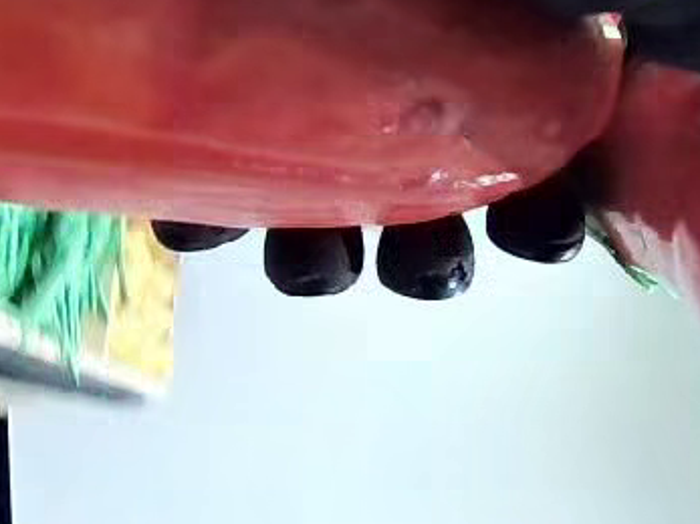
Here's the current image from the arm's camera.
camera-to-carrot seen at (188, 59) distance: 71 mm
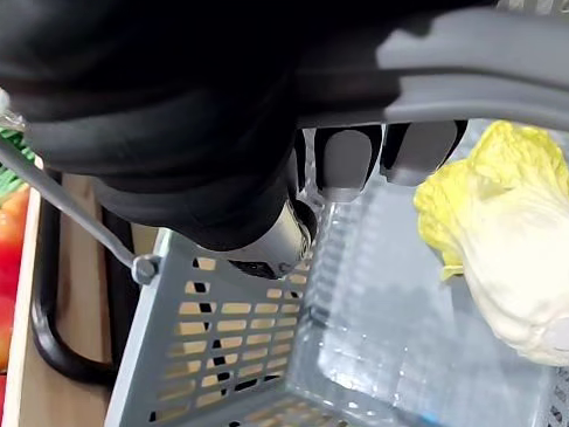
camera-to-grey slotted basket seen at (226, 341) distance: 272 mm
